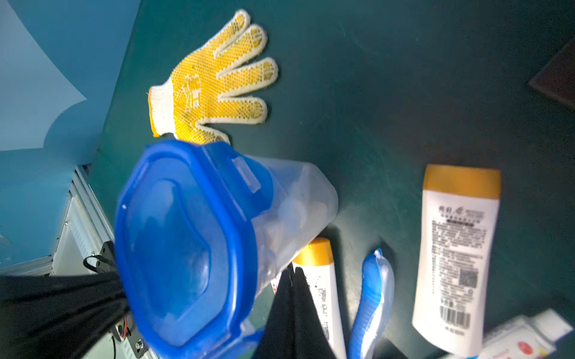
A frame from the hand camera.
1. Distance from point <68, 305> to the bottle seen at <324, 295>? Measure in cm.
I'd say 16.5cm.
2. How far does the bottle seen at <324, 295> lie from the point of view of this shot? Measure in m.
Somewhere near 0.179m.
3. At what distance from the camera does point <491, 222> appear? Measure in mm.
131mm.
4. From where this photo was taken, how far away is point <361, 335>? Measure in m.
The depth is 0.171m.
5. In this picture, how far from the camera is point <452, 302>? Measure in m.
Point <452, 302> sits about 0.137m away.
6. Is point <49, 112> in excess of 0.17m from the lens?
yes
